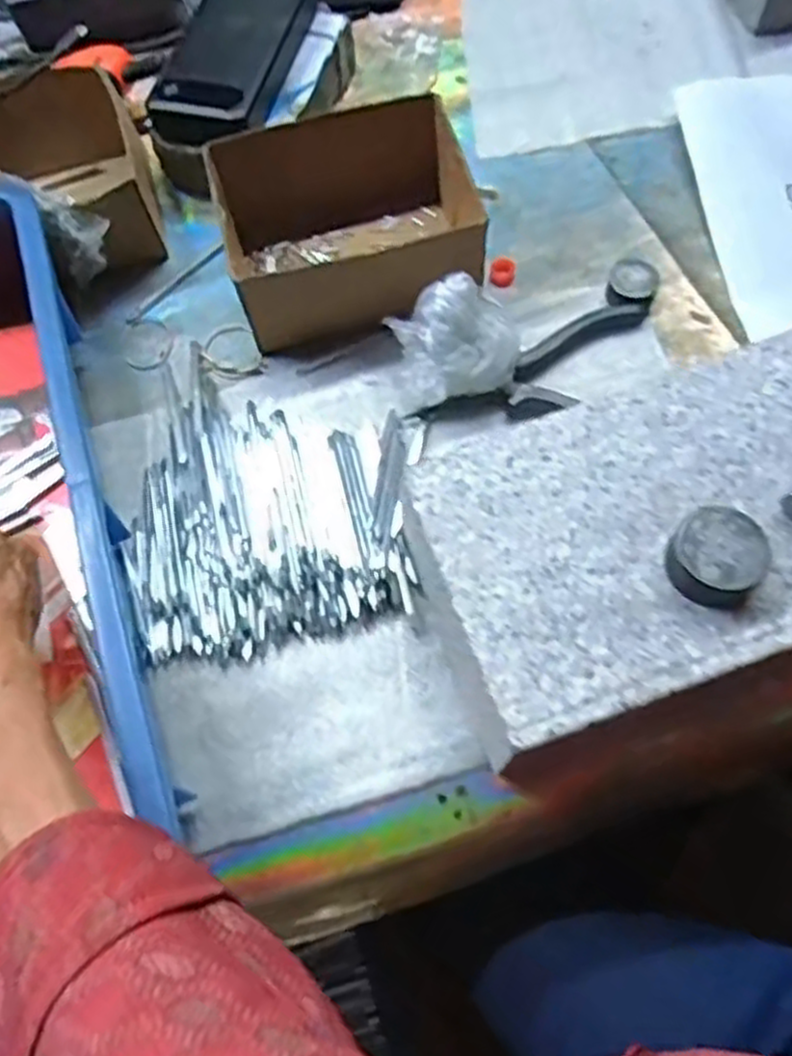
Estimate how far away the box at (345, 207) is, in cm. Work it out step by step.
Edge pixels: (226, 261), (480, 196)
True span: about 16.5 cm
Span in pixels = sqrt((480 - 226)^2 + (261 - 196)^2) = 262 px
Focal length: about 770 px
Distance = focal length * true span / span in pixels = 770 * 16.5 / 262 = 48.5 cm
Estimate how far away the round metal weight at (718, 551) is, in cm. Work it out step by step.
Edge pixels: (664, 557), (772, 557)
True span: about 4.5 cm
Span in pixels = 772 - 664 = 108 px
Distance = focal length * true span / span in pixels = 770 * 4.5 / 108 = 32.1 cm
